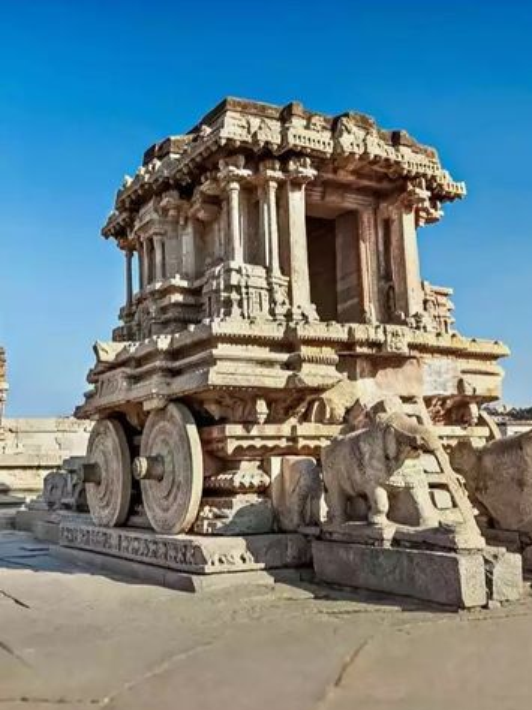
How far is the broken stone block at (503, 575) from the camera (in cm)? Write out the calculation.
Edge pixels: (500, 547), (507, 603)
Physical span ≈ 37.7 cm
Span in the image = sqrt((507 - 500)^2 + (603 - 547)^2) = 56 px
Focal length ≈ 920 px
Depth = focal length * physical span / span in the image = 920 * 37.7 / 56 = 619.4 cm
